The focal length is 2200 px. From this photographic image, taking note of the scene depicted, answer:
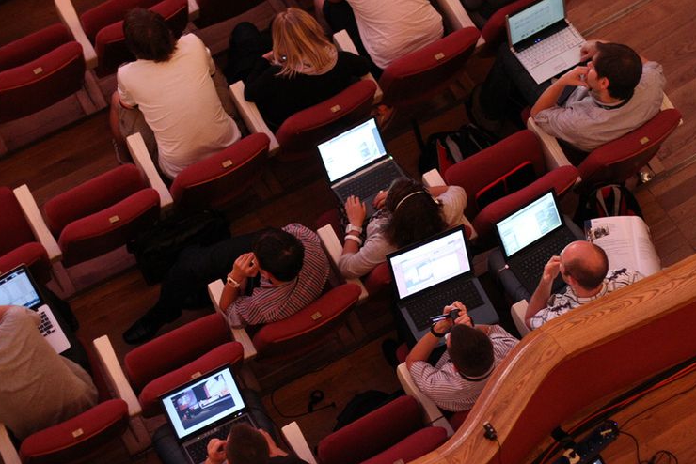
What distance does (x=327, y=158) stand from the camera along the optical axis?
8.96 metres

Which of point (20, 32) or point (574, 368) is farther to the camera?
point (20, 32)

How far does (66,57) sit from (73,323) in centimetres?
111

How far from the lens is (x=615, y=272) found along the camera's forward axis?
8336 millimetres

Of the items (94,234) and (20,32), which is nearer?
(94,234)

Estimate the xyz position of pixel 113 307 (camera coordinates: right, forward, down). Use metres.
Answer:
(-1.01, 9.48, 0.33)

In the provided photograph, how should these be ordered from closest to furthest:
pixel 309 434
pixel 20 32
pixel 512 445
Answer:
1. pixel 512 445
2. pixel 309 434
3. pixel 20 32

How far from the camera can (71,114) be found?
10294 millimetres

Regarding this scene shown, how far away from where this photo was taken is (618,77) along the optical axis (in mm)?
8434

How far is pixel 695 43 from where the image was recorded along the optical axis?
10496 millimetres

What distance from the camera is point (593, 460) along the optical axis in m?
7.99

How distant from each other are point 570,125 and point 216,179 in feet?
4.74

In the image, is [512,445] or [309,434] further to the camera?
[309,434]

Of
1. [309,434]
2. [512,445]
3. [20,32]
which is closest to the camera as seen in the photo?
[512,445]

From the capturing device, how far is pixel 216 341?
8464 millimetres

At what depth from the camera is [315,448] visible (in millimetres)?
8831

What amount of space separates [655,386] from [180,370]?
1.86m

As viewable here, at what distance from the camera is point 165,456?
8.19 m

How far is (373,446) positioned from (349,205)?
1196mm

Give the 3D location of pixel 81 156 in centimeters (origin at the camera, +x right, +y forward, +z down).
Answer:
(-122, 1012, -35)

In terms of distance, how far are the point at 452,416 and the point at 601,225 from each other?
119cm

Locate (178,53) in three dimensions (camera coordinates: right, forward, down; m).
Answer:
(-0.70, 9.04, -0.74)

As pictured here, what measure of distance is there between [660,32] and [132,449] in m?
3.42
